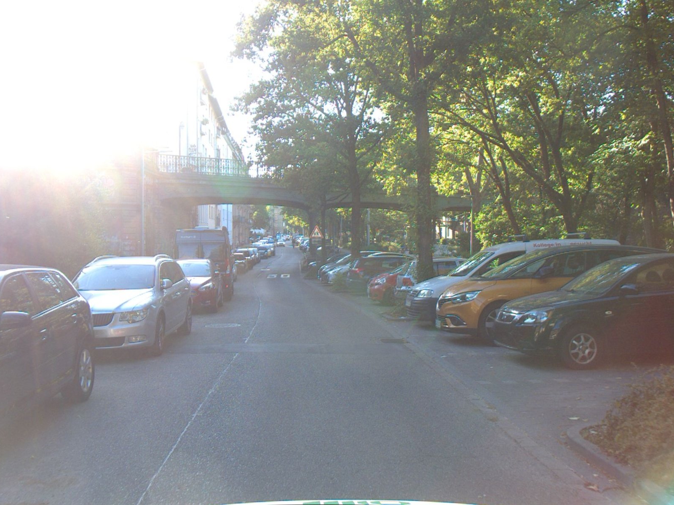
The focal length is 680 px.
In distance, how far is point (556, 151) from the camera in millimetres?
33788

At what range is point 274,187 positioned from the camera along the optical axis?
49.6 m

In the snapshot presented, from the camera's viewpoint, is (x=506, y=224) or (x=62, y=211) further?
(x=506, y=224)

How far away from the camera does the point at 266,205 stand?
61092 millimetres

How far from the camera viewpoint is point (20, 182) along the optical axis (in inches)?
759

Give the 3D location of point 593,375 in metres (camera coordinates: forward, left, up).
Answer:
(8.69, -3.24, -1.48)

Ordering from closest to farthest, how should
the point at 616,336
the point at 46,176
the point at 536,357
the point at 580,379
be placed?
the point at 580,379 < the point at 616,336 < the point at 536,357 < the point at 46,176

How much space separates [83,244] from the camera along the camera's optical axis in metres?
21.9

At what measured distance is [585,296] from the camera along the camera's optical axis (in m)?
9.12

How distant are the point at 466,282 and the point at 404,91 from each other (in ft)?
20.5

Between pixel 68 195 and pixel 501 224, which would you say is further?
pixel 501 224

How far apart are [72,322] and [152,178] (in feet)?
122

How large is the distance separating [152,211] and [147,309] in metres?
32.8

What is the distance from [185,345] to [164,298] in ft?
3.65

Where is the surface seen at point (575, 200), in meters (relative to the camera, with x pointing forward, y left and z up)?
(27.62, -9.60, 1.99)

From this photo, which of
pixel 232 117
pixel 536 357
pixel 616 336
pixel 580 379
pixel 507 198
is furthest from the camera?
pixel 507 198

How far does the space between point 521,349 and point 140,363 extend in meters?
5.34

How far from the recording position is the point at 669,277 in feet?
32.3

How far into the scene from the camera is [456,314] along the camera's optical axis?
11.7 meters

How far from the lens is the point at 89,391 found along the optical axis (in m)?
7.25

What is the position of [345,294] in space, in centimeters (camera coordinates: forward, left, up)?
(2747, -34, -162)

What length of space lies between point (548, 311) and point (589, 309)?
53cm

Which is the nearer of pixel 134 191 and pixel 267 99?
pixel 267 99
